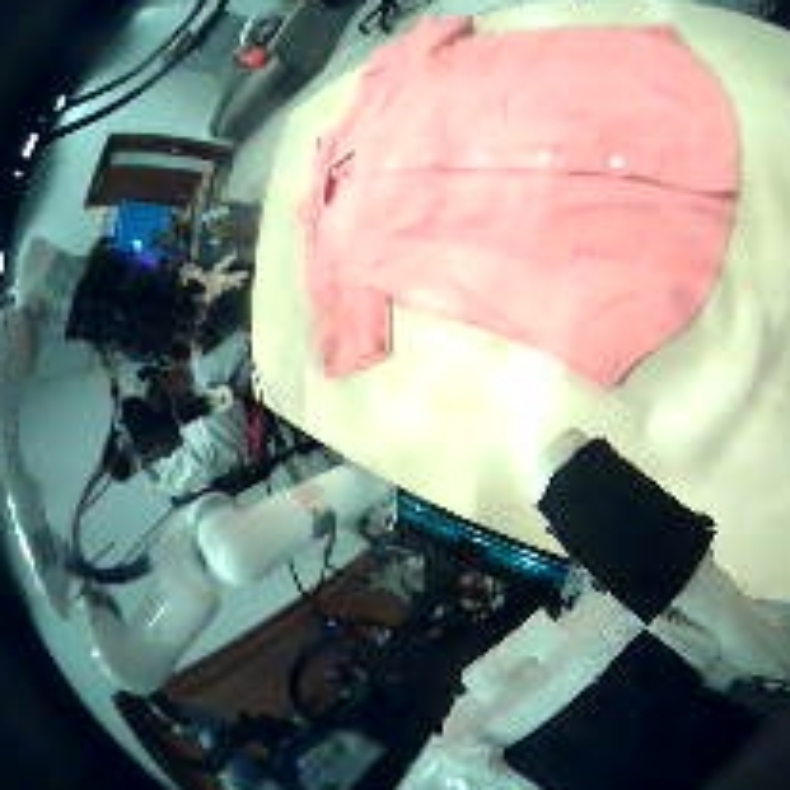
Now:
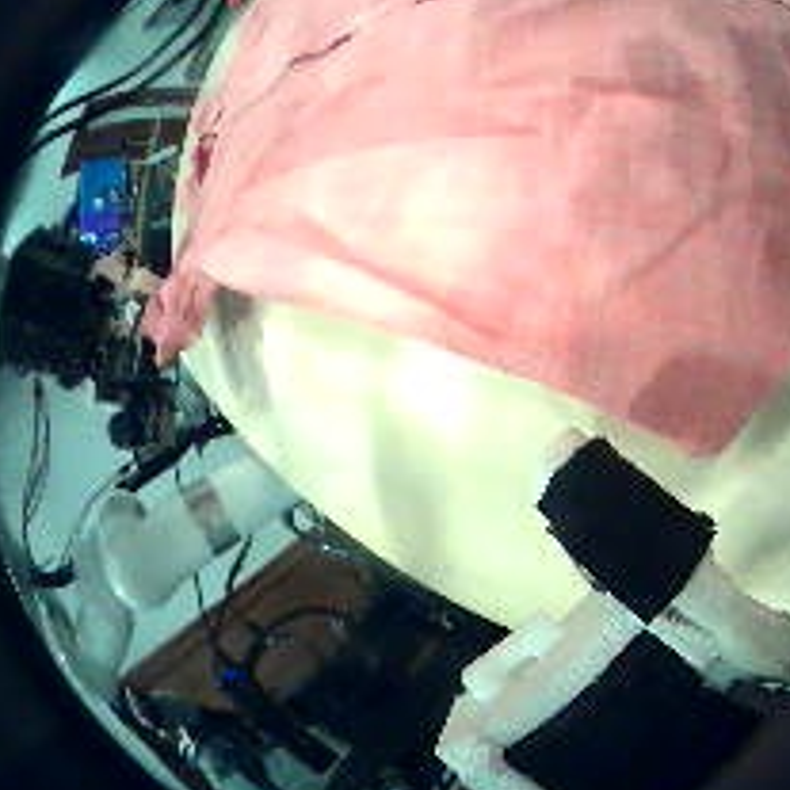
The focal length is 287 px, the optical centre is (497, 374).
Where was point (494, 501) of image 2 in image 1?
[542, 446]
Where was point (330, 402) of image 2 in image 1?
[445, 408]
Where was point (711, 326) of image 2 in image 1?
[616, 353]
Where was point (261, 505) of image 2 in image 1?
[353, 498]
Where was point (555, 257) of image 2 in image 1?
[563, 336]
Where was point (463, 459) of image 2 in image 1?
[527, 425]
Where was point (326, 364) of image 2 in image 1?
[446, 386]
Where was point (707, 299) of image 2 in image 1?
[614, 345]
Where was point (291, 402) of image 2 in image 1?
[410, 413]
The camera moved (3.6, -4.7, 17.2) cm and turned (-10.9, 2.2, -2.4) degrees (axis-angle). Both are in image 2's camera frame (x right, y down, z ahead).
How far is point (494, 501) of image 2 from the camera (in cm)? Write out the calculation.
Same point in image 1: (542, 446)
Lens distortion: small
Without the rotation = (542, 446) rotated by (10.9, -2.2, 2.4) degrees = (528, 391)
Parallax in y = 391 - 501 = -110 px
Pixels from centre = 391 - 374 = 17 px
Depth = (focal length × move down - pixels from centre × move ahead) / parallax = (287 × (-4.7) - 17 × 17.2) / (-110) = (-1348.9 - 292.4) / (-110) = -1641.3 / (-110) = 14.9 cm
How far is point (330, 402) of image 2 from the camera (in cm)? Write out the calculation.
Same point in image 1: (445, 408)
Lens distortion: too large to triangulate
Estimated depth ≈ 18.0 cm
